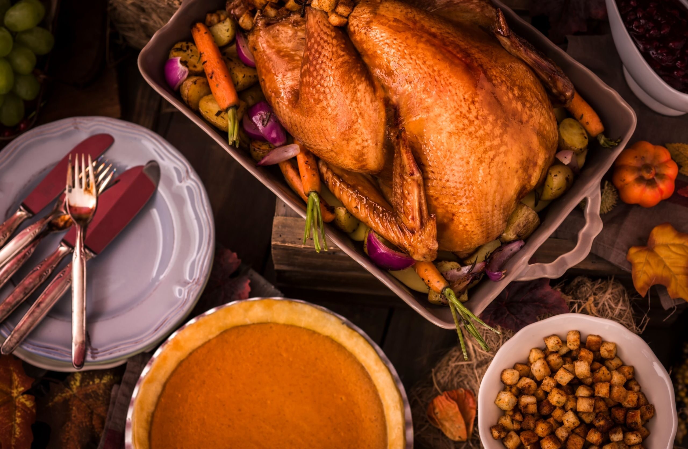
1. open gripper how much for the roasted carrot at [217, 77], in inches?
around 0.8 in
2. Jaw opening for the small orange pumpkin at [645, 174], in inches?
around 2.4 in
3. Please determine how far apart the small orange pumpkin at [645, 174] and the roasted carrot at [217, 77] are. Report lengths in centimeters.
around 39.4 cm
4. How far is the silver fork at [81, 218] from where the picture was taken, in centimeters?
around 73.2 cm
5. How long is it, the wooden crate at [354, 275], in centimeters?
around 34.3 cm
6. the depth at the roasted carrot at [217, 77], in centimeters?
around 70.0 cm
